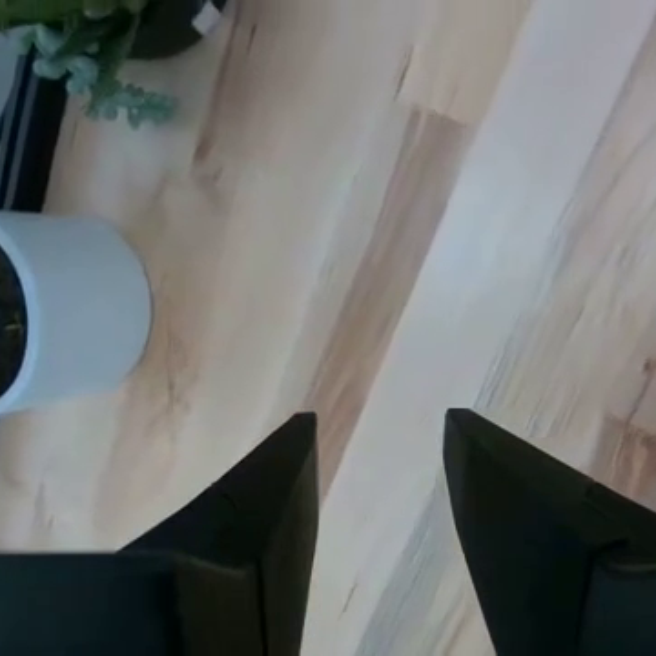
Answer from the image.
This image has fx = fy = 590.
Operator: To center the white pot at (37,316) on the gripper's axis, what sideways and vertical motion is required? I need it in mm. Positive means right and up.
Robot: (-137, -25)
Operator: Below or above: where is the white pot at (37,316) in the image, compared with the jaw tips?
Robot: above
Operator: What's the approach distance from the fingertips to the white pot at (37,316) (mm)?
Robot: 149
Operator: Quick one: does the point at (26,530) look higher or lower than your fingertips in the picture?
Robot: lower
